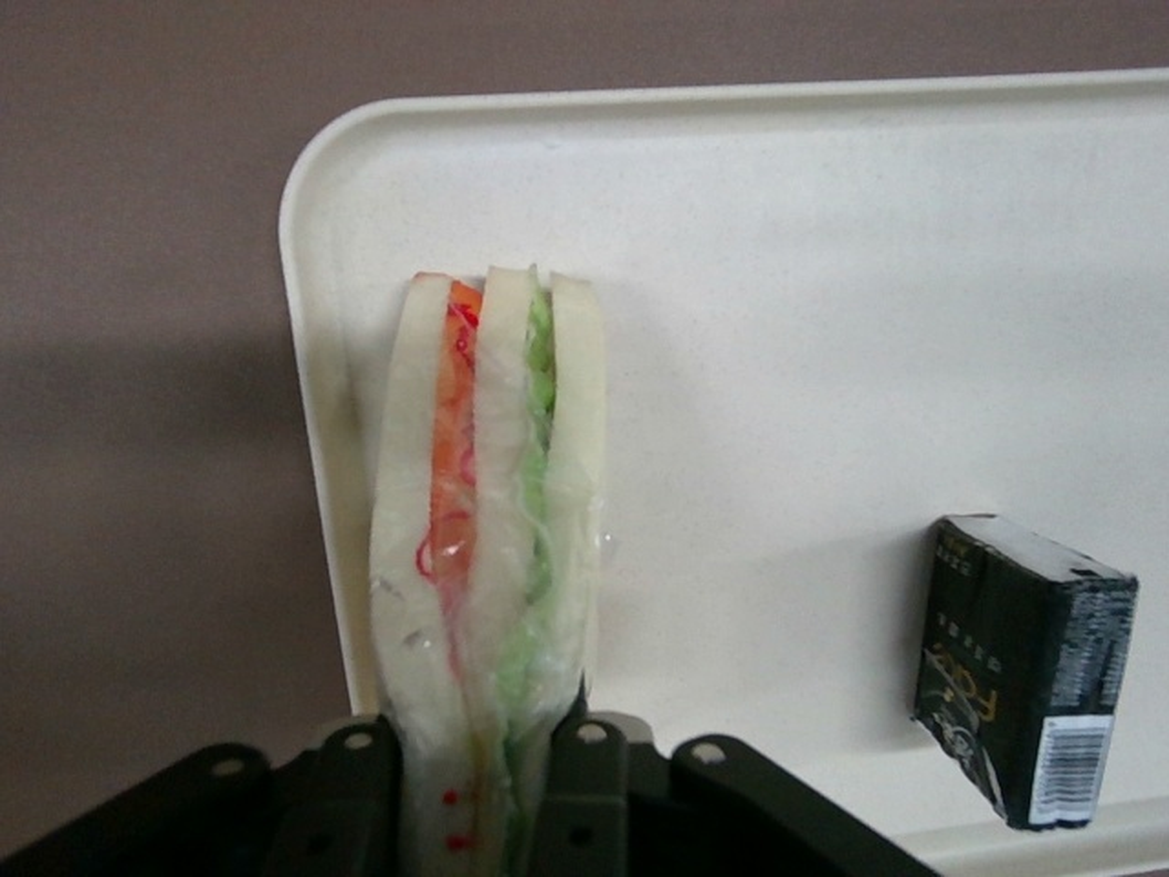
**Question:** What is the depth value of the sandwich, in millimeters? A rough figure will do. Tell me briefly.
**Answer:** 125 millimetres or so.

**Question:** How much length does the small black box have, in millimeters? A rough figure will do. Tell me briefly.
**Answer:** close to 77 millimetres

**Question:** What depth does the camera see the small black box at, in millimeters? A rough figure will do. Tell me briefly.
**Answer:** Roughly 182 millimetres.

